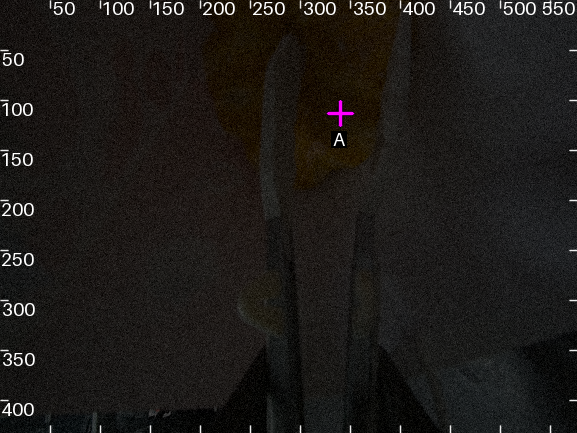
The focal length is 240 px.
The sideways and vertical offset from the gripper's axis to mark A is 1.0 cm to the right and 7.7 cm up.
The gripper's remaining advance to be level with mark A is 6.9 cm.
